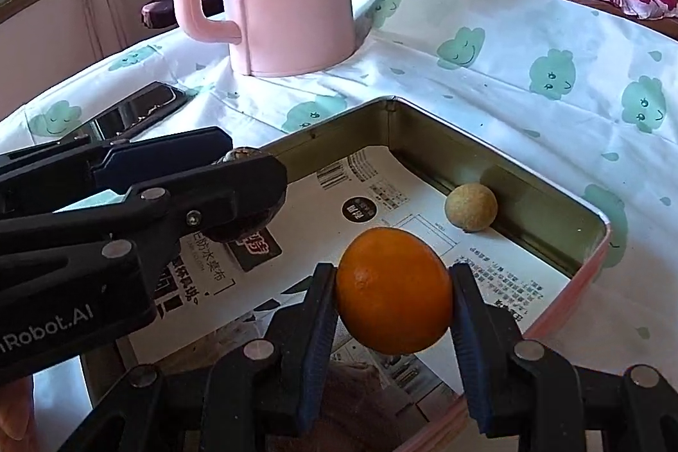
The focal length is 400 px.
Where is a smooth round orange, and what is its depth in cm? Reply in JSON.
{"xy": [394, 289], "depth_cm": 9.8}
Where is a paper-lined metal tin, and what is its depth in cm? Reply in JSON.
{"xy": [519, 174], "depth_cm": 17.8}
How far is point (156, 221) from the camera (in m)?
0.09
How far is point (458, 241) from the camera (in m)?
0.20
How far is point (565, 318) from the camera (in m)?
0.15
